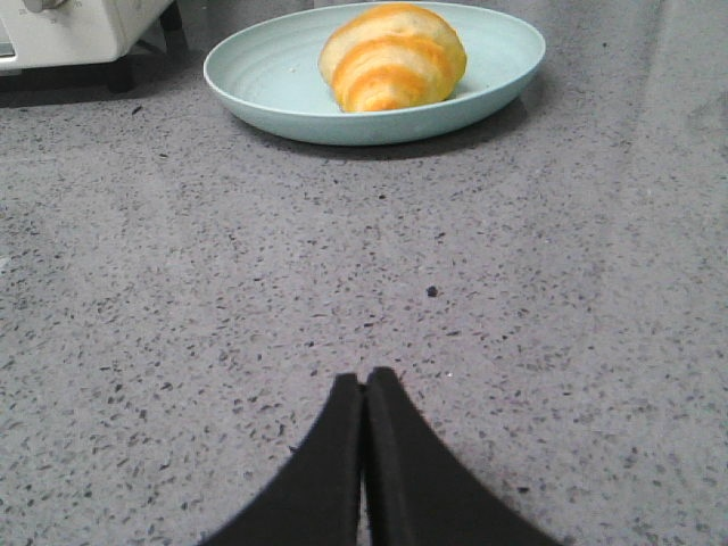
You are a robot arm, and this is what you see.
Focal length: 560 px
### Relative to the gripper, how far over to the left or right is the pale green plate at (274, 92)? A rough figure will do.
Left by 6 cm

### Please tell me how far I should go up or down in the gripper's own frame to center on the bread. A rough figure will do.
Up by 7 cm

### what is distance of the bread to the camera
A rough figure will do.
29 cm

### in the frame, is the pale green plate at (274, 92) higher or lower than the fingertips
Higher

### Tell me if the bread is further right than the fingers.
Yes

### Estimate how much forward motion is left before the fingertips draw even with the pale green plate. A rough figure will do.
27 cm

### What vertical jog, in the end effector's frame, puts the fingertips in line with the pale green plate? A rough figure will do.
Up by 5 cm

